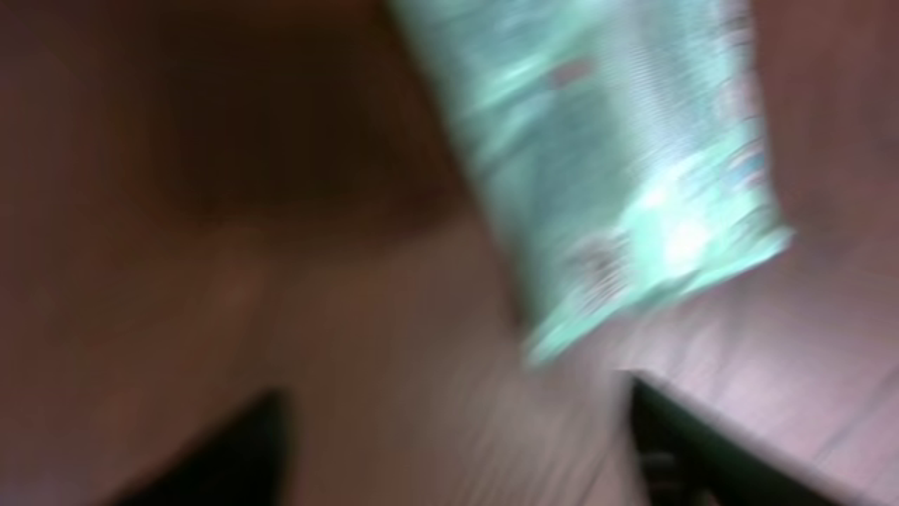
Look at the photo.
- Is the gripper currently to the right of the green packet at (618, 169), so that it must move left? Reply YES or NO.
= NO
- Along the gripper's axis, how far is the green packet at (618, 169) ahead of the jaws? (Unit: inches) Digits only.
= 2.9
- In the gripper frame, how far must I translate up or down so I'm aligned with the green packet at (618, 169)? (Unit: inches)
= up: 1.4
